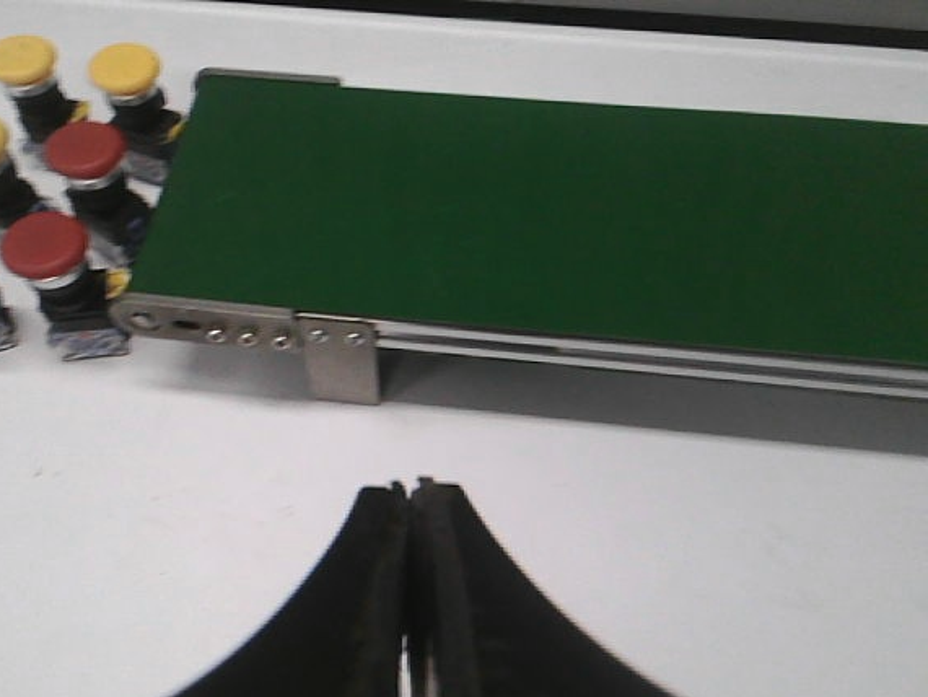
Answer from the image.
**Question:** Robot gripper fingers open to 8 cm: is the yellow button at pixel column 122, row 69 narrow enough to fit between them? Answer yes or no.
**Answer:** yes

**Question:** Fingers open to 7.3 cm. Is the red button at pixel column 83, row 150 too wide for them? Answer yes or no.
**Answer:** no

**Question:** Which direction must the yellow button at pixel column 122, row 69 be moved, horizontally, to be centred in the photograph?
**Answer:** right

